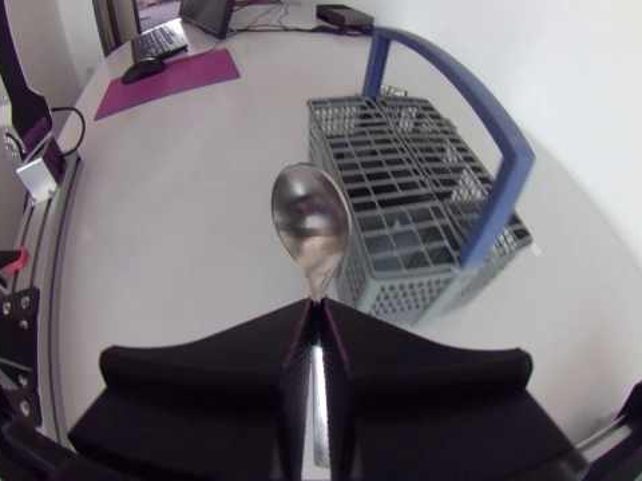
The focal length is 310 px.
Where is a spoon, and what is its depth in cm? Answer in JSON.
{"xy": [310, 213], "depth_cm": 10.2}
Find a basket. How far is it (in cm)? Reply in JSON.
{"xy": [417, 185], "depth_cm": 23.1}
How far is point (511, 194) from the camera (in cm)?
13.9
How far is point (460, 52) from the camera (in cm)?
64.7
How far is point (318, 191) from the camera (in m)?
0.10
